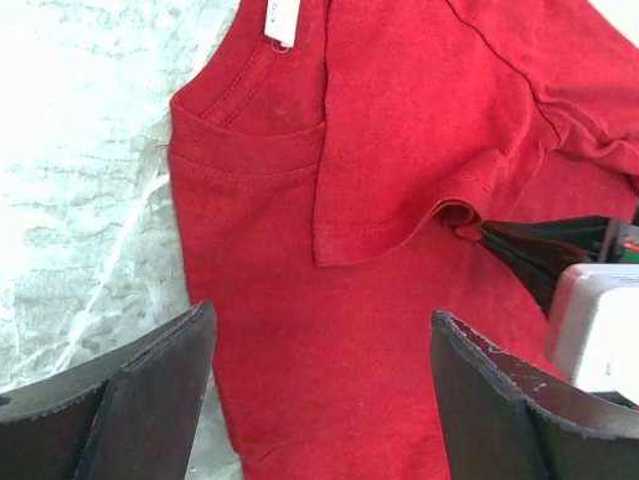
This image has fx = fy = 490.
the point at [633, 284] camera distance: 6.2 in
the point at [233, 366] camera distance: 9.6 in
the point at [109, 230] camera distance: 8.4 in
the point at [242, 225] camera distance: 9.5 in
